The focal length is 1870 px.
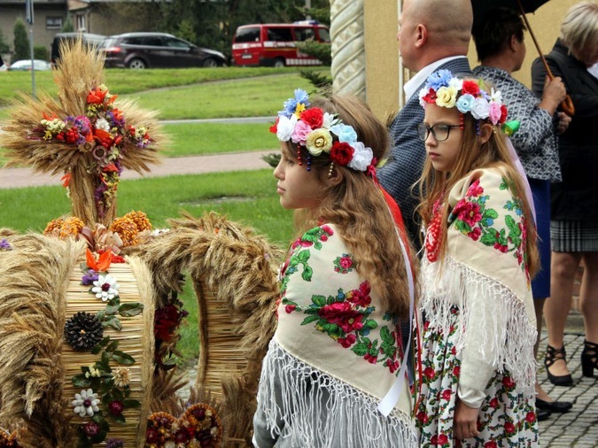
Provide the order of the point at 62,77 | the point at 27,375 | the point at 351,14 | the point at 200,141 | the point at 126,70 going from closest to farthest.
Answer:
the point at 27,375 < the point at 62,77 < the point at 351,14 < the point at 200,141 < the point at 126,70

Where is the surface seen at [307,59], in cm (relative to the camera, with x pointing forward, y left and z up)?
(7143, -34, 626)

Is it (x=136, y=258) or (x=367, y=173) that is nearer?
(x=367, y=173)

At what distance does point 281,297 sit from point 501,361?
944 mm

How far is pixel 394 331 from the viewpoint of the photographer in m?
5.06

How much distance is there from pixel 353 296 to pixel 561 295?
555 centimetres

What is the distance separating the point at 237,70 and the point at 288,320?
2406 inches

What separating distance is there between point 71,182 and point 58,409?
175 cm

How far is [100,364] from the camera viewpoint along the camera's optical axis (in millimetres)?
5801

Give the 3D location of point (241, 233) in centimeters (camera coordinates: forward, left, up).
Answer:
(679, 21, -3)

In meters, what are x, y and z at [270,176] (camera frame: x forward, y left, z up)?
(25.19, 0.38, 0.64)

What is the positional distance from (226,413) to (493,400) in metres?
1.16

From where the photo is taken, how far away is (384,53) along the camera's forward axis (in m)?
14.9

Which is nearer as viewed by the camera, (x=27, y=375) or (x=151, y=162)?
(x=27, y=375)

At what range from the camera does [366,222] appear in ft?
16.1

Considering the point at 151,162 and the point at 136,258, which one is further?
the point at 151,162

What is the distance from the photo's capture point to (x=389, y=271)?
4.92 meters

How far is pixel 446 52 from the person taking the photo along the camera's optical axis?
254 inches

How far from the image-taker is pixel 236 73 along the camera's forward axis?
211ft

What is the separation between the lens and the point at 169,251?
652cm

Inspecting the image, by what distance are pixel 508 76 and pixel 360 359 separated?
349 cm

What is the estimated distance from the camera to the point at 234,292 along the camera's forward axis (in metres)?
6.34

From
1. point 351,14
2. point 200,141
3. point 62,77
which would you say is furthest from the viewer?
point 200,141
